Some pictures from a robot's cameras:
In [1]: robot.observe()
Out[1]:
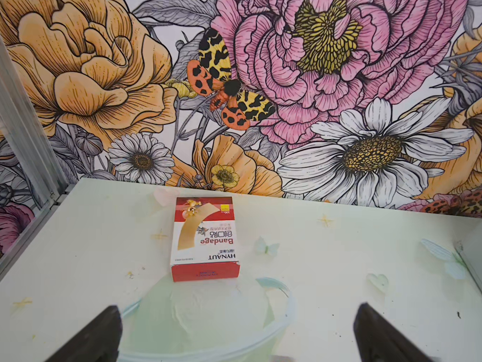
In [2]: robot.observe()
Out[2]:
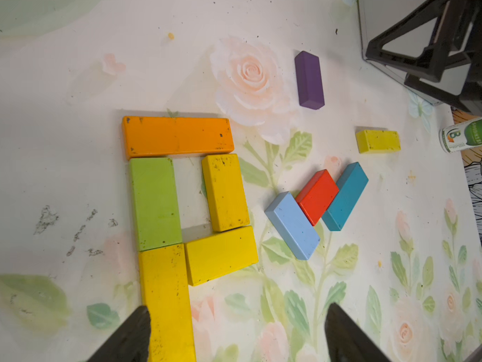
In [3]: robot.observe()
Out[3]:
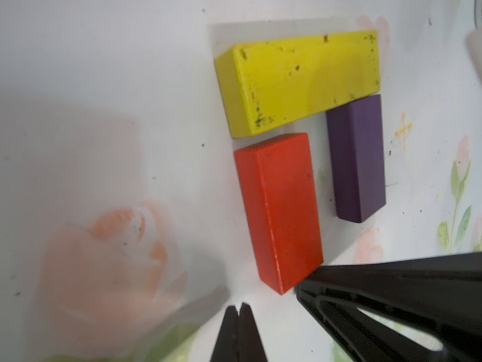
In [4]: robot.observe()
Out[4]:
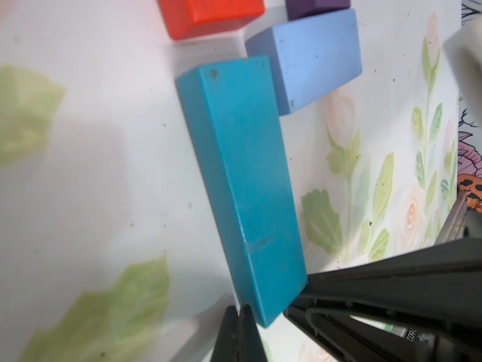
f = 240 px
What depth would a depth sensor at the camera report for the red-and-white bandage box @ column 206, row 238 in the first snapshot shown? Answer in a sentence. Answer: The range from the camera to the red-and-white bandage box @ column 206, row 238 in the first snapshot shown is 0.381 meters.
